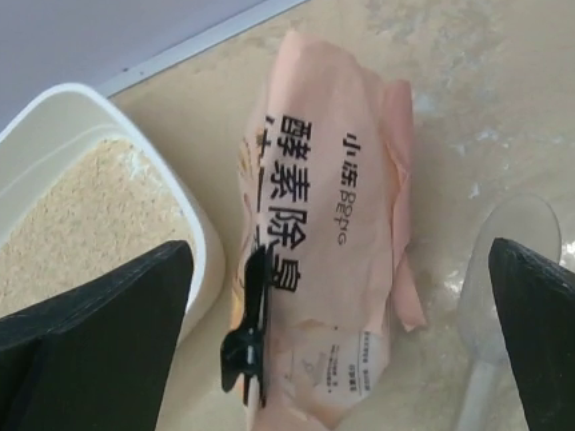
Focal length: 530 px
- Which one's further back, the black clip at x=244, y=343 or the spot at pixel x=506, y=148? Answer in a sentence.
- Looking at the black clip at x=244, y=343 and the spot at pixel x=506, y=148, the one further back is the spot at pixel x=506, y=148.
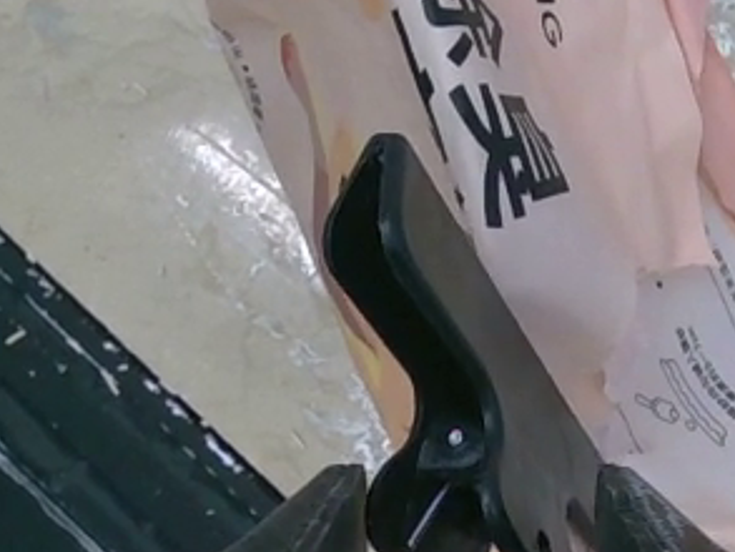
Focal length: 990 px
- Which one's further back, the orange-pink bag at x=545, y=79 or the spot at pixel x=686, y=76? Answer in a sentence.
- Looking at the orange-pink bag at x=545, y=79 and the spot at pixel x=686, y=76, the one further back is the spot at pixel x=686, y=76.
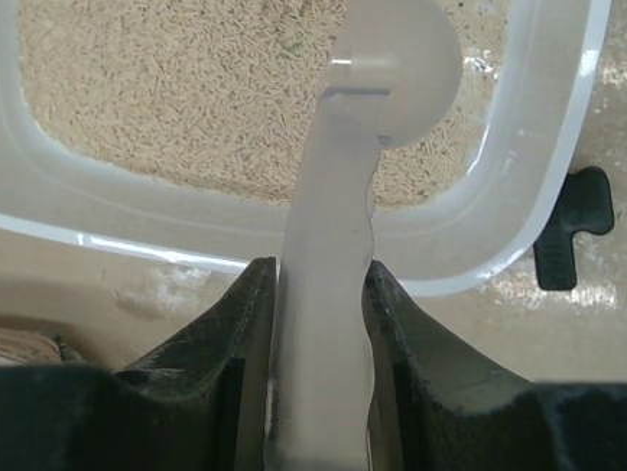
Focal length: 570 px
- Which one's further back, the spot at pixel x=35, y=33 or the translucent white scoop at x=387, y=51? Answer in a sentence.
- Looking at the spot at pixel x=35, y=33 and the translucent white scoop at x=387, y=51, the one further back is the spot at pixel x=35, y=33.
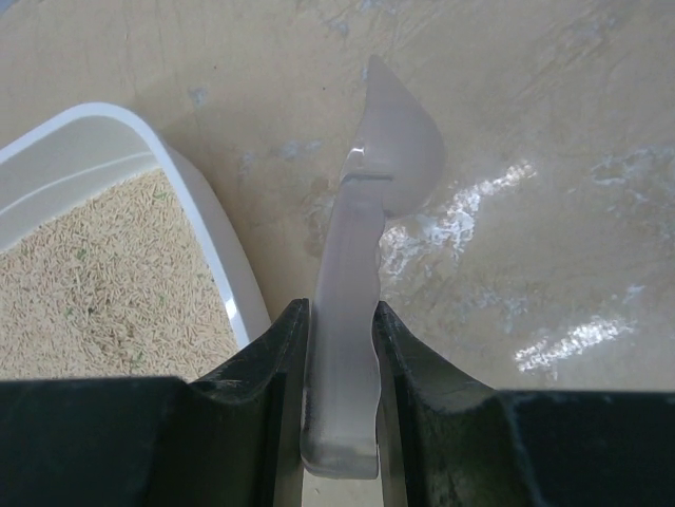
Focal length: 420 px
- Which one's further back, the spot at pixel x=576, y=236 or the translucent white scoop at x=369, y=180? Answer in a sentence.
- Looking at the spot at pixel x=576, y=236 and the translucent white scoop at x=369, y=180, the one further back is the spot at pixel x=576, y=236.
